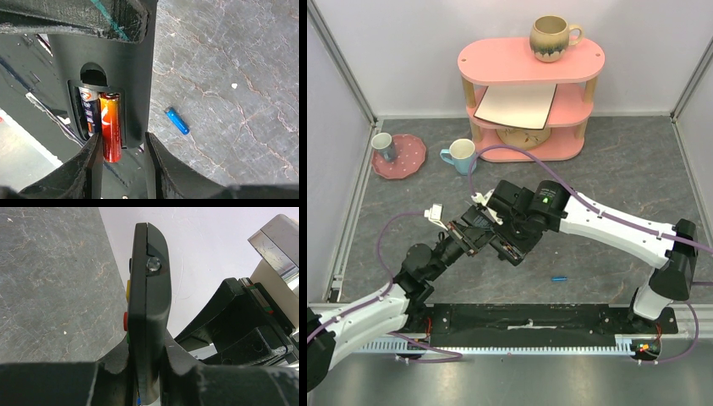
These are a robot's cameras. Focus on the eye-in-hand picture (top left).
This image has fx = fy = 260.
How far left or right of the fingertips is the blue battery @ (x=177, y=121), in centimeters?
Answer: 6.8 to the right
From the fingertips, how far forward (along the gripper axis) is the blue battery @ (x=177, y=121), in centimeters?
Answer: 11.4
whats the distance to the red-orange battery @ (x=109, y=125) from the gripper fingers
[centimeters]
Answer: 2.0
